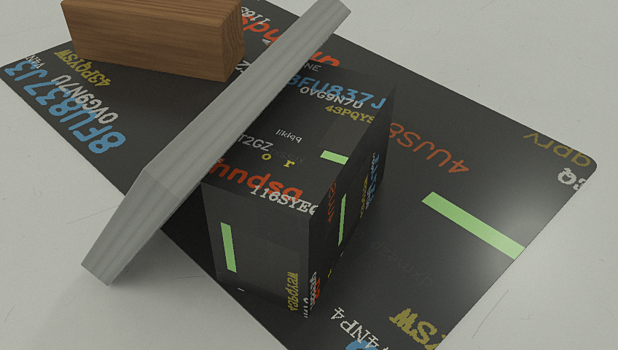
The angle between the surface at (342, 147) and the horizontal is 0 degrees.
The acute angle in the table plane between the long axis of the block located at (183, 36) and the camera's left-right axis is 15 degrees.
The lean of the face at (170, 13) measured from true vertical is 89 degrees.
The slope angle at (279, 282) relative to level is 90 degrees.
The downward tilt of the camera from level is 43 degrees.
